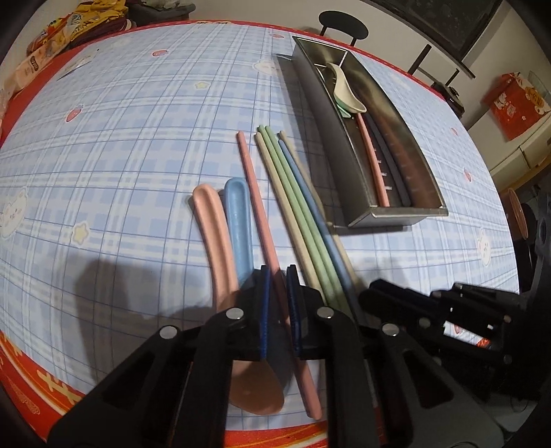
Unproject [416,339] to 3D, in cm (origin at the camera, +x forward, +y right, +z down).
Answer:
(8.0, 7.4, 6.2)

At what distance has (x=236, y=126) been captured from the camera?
172mm

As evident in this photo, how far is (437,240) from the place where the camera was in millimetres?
176

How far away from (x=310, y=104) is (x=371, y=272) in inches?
7.04

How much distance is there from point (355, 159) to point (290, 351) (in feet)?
0.429

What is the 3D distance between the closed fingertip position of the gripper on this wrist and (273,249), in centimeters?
1.7

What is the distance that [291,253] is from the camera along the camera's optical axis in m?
0.139

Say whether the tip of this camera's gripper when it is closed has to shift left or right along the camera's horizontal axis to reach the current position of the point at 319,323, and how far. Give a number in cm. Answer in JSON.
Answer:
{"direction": "right", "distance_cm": 1.7}

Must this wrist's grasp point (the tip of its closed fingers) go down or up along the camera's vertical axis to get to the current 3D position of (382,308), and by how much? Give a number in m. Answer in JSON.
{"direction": "down", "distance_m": 0.019}

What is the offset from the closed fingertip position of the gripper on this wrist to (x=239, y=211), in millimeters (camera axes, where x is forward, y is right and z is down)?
(1, -22, -41)

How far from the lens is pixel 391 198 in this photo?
17.9cm

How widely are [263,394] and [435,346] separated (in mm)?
97

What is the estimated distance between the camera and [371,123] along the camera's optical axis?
8.50 inches

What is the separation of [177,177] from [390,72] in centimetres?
51.6

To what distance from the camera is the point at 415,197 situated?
0.170 metres

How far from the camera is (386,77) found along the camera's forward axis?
32.8 cm

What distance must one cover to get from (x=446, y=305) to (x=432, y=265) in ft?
0.272

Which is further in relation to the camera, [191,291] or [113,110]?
[113,110]

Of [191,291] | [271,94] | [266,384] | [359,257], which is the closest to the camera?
[266,384]

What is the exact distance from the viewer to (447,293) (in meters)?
0.102

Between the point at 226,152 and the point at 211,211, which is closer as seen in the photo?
the point at 211,211

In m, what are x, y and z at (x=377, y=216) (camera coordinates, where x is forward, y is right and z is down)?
(0.117, 0.061, -0.003)

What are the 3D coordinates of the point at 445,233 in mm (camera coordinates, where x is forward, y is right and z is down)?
(184, 192, 14)

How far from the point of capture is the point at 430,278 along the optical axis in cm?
15.6

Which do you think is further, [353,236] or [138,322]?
[353,236]

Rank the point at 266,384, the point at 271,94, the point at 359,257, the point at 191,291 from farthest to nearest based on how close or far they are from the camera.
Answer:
1. the point at 271,94
2. the point at 359,257
3. the point at 191,291
4. the point at 266,384

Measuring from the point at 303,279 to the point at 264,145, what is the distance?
10.8 centimetres
